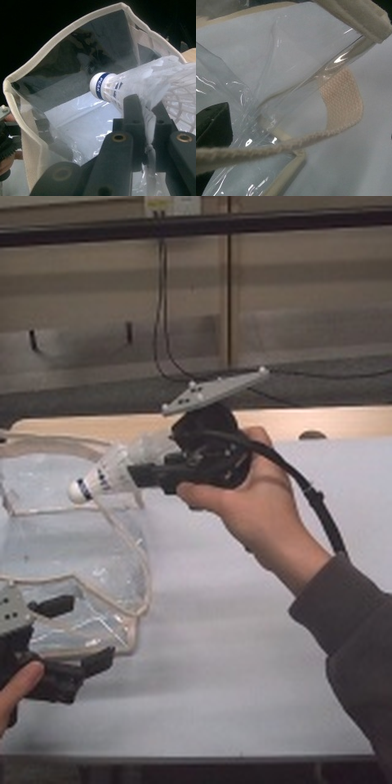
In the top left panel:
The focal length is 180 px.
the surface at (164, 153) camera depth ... 0.073 metres
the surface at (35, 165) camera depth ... 0.192 metres
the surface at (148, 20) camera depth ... 1.276 metres
